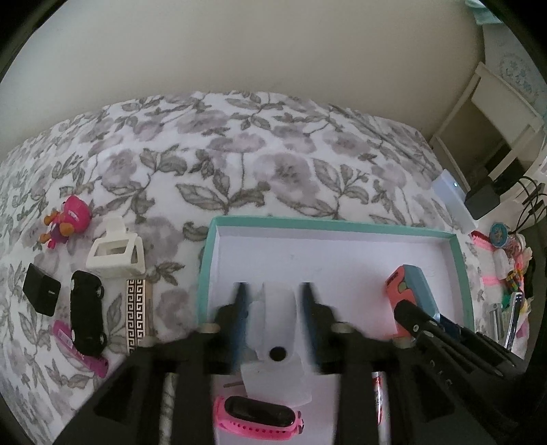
Input: Guess how far the teal-rimmed white tray at x=328, y=224 is from the lens. Report lengths in millimeters. Number only.
Output: 177
Input: Guess how far the white hair clip at x=115, y=253 is from the lens. Report lengths in millimeters. Number only.
Output: 148
Input: Guess how far the pink wristband at x=258, y=416 is from the lens. Report lengths in millimeters. Number only.
Output: 91
Input: Guess how far the patterned bar at x=138, y=315 is from the lens. Report lengths in millimeters. Number only.
Output: 132
